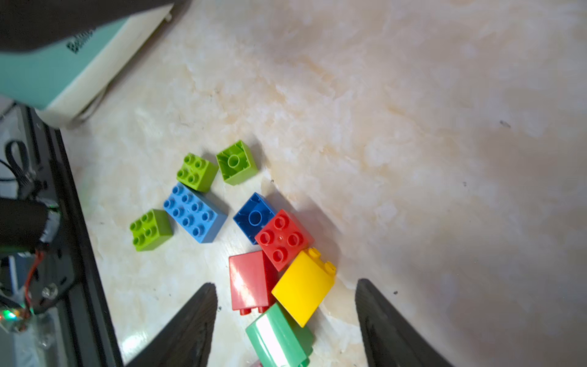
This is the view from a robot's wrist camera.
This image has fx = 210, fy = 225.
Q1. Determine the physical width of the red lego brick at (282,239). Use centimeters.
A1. 3.5 centimeters.

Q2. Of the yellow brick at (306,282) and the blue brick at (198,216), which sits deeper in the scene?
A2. The blue brick.

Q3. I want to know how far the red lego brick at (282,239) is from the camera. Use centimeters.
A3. 15.9 centimeters.

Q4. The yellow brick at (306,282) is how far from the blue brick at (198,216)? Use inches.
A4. 4.8 inches.

